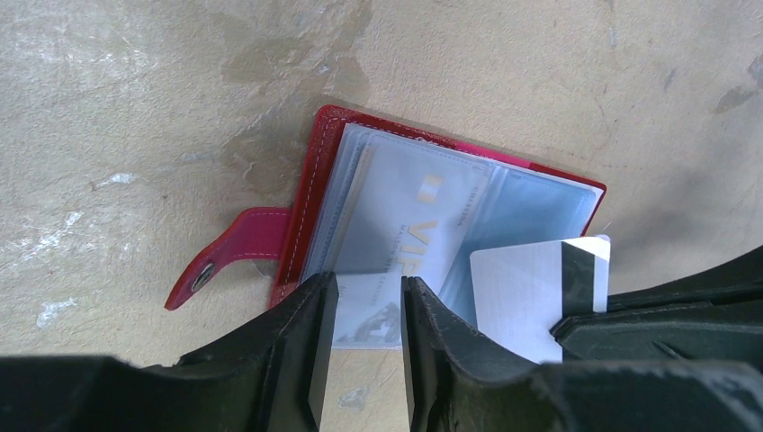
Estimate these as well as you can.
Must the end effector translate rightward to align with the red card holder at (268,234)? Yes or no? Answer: No.
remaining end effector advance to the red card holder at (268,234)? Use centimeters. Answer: Along where the gripper points, the separation between its tips and the red card holder at (268,234) is 1.1 cm.
